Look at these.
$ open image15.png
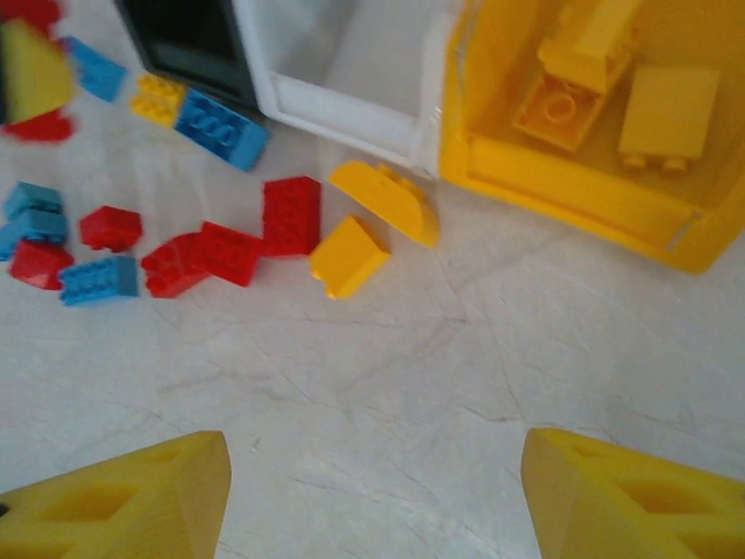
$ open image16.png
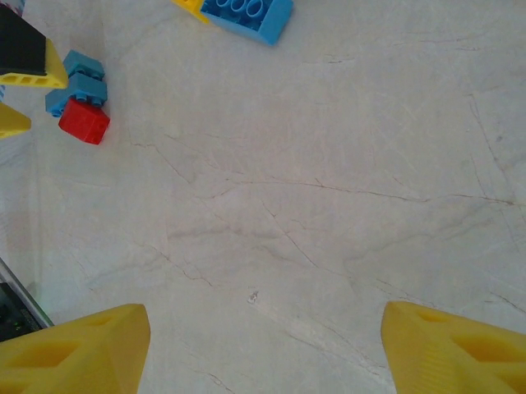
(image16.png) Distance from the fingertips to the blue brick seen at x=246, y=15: 21.5cm.
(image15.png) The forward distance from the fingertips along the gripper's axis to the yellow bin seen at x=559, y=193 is 12.3cm.
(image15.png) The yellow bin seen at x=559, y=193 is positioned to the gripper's right.
